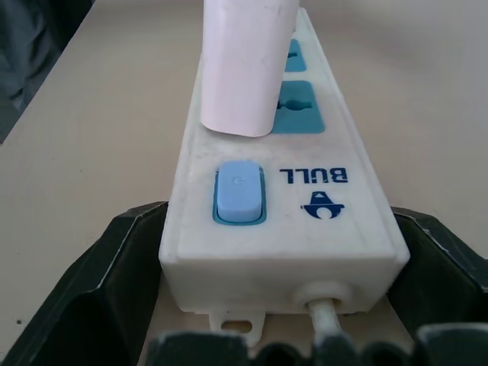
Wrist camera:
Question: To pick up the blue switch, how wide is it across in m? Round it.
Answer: 0.01

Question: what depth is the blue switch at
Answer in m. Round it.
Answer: 0.07

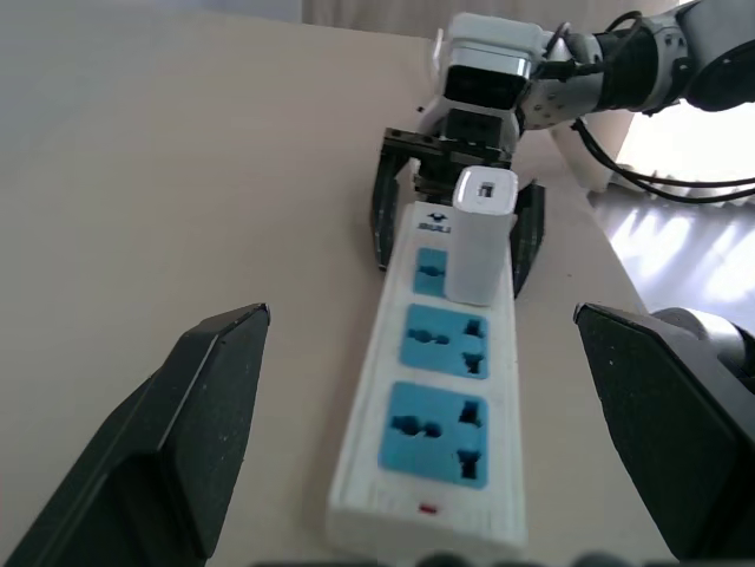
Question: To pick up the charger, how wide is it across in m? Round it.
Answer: 0.02

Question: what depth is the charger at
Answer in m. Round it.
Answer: 0.17

